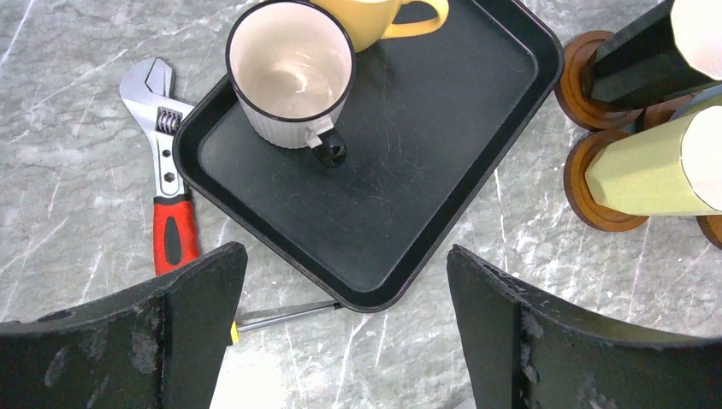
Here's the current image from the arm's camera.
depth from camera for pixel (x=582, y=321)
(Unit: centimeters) 7.4
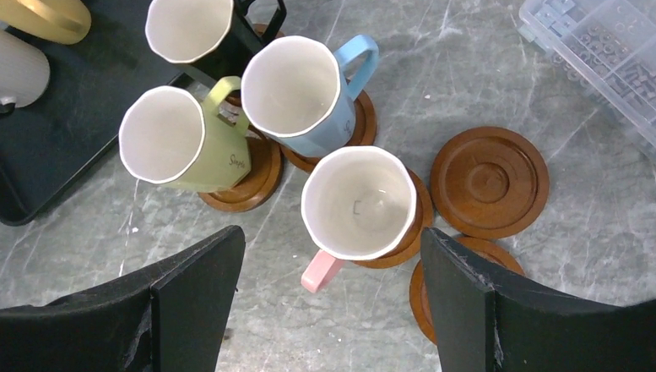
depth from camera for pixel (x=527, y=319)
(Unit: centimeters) 6.0
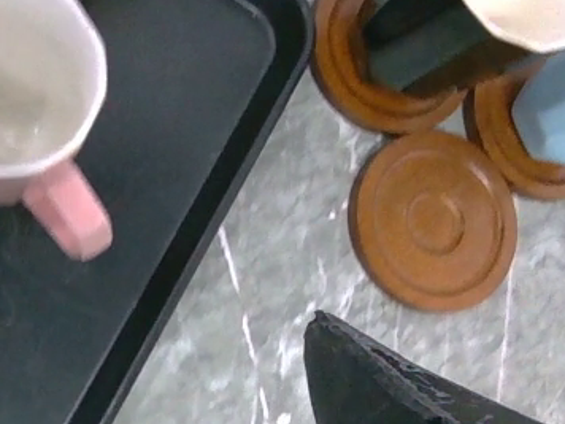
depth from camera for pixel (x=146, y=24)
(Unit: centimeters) 38.9
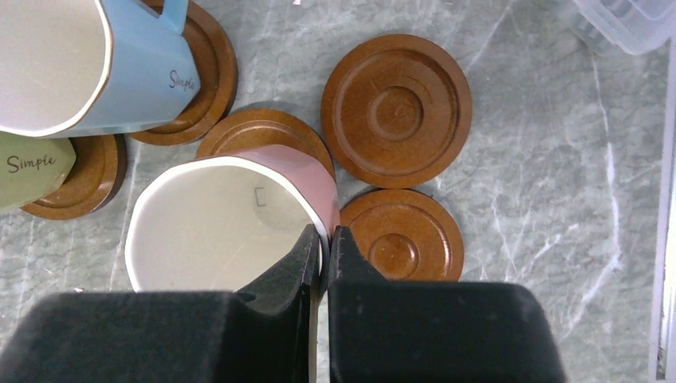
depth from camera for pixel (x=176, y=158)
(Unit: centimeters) 27.4
